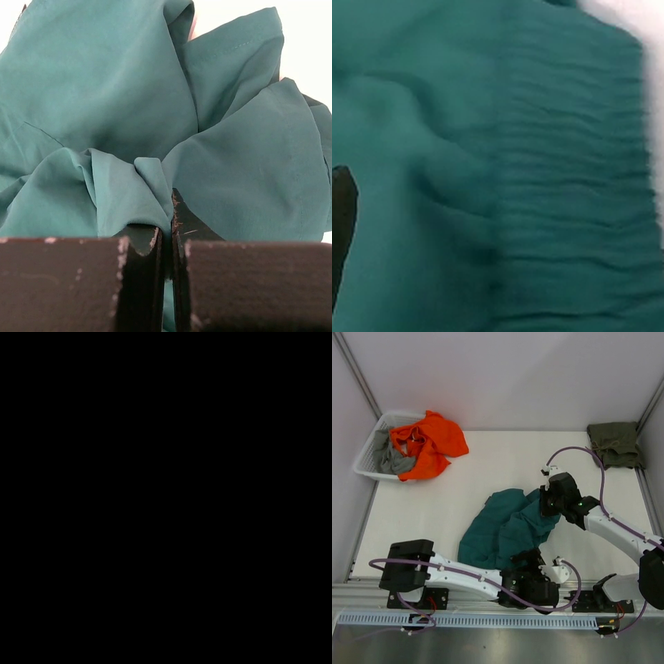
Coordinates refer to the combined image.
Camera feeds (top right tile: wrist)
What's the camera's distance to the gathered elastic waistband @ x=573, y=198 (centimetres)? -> 18.3 cm
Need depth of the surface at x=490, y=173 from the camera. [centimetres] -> 18.3 cm
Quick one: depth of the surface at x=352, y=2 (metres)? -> 0.193 m
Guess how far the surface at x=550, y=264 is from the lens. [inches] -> 6.9 in
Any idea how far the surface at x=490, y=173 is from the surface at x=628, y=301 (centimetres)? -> 5.1 cm
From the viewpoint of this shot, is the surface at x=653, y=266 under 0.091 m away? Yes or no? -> No
